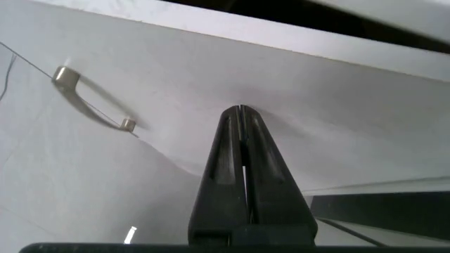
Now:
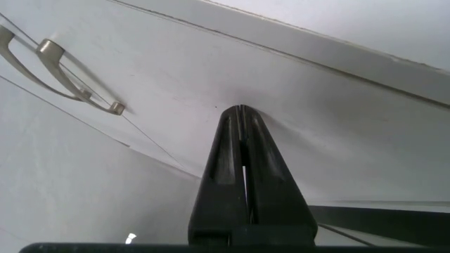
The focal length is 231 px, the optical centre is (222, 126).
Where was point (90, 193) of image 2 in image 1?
[97, 182]
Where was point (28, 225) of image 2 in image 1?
[36, 210]
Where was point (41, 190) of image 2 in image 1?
[49, 177]
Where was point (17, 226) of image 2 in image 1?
[26, 211]
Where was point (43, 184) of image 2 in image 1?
[52, 171]
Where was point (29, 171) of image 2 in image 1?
[39, 158]
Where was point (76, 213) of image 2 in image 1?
[83, 202]
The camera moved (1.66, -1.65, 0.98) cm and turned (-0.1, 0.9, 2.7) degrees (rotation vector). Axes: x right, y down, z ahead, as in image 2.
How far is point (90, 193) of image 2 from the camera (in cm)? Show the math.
In image 1: (97, 182)
Lens distortion: small
Without the rotation = (97, 182) rotated by (0.1, -0.9, -2.7) degrees = (95, 188)
Shift in x = 95 - 90 = 5 px, too small to triangulate
Depth ~ 90.9 cm
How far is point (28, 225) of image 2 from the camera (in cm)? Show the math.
In image 1: (36, 210)
Lens distortion: small
Without the rotation = (36, 210) rotated by (0.1, -0.9, -2.7) degrees = (34, 219)
Shift in x = 34 - 28 = 6 px, too small to triangulate
Depth ~ 89.6 cm
